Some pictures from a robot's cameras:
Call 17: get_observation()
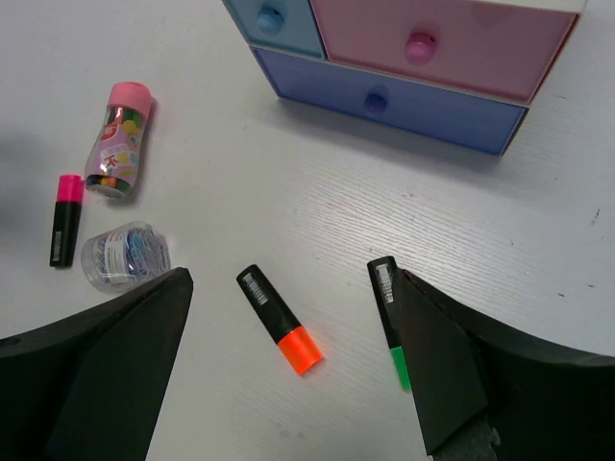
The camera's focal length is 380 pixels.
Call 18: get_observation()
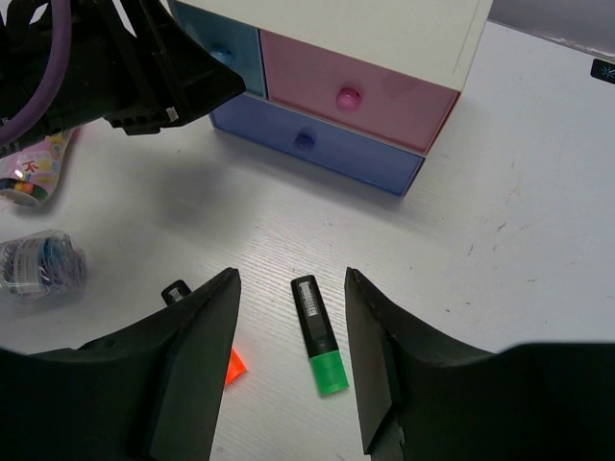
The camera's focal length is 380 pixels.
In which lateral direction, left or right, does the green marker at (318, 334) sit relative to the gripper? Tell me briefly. Right!
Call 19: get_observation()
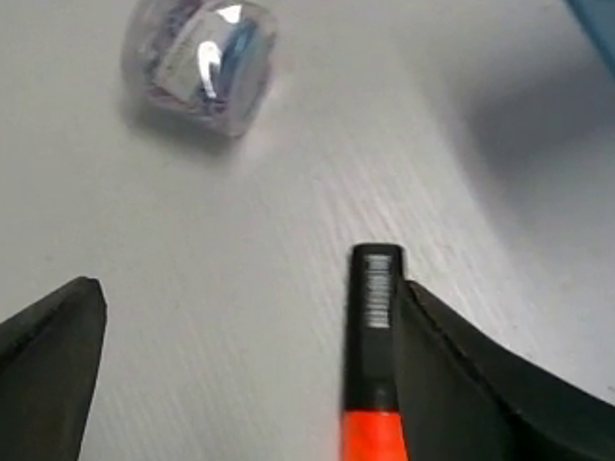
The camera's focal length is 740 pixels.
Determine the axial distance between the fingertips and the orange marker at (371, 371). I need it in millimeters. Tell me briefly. It's 61 millimetres.
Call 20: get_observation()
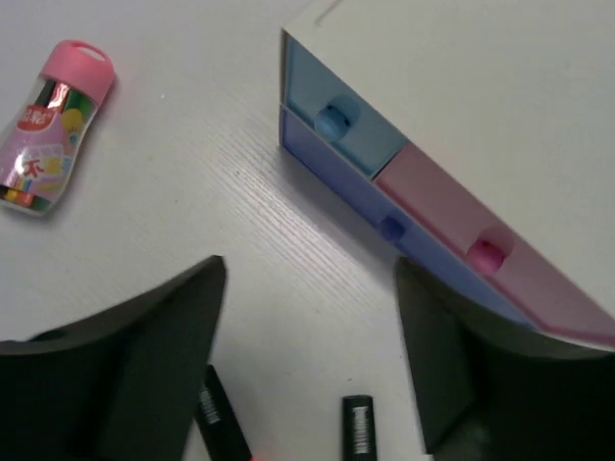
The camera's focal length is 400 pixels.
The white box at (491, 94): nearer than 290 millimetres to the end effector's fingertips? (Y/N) Y
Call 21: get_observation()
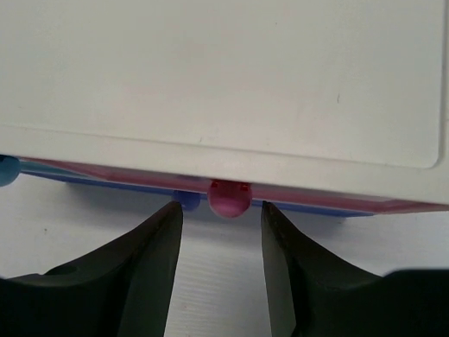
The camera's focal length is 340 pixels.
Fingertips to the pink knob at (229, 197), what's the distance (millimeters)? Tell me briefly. 12 millimetres.
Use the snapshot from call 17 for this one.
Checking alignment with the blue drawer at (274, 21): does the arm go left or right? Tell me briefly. Hmm, left.
